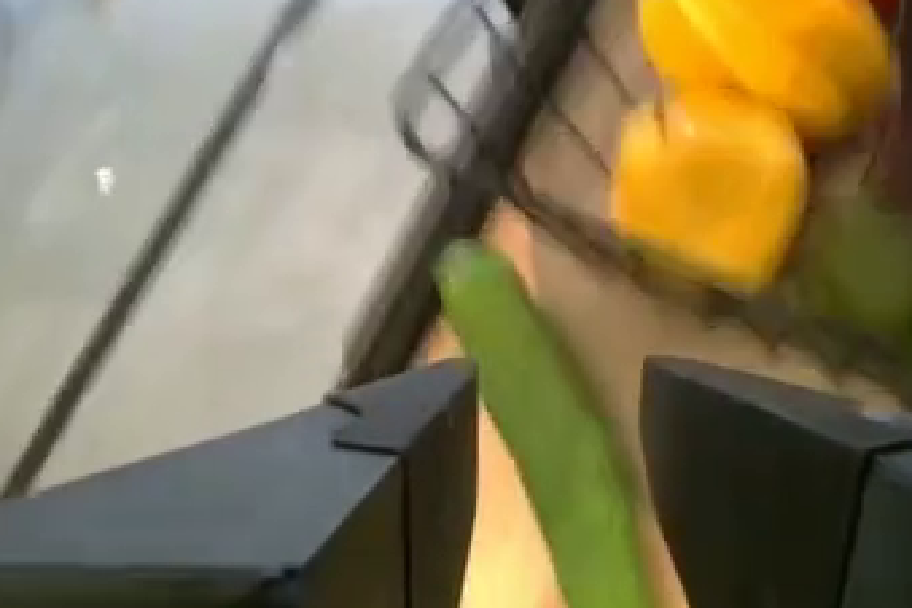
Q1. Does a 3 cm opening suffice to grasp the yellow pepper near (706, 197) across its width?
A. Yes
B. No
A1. B

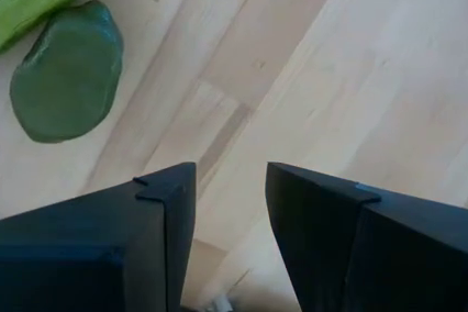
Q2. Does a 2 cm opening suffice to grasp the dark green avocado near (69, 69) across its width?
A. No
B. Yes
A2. A

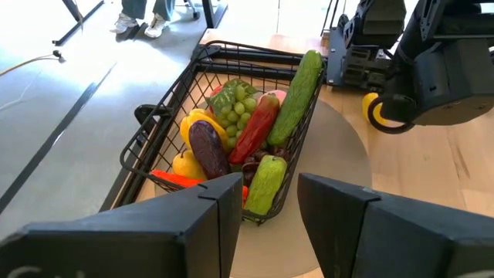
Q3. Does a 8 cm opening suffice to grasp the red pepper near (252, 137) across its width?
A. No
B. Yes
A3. B

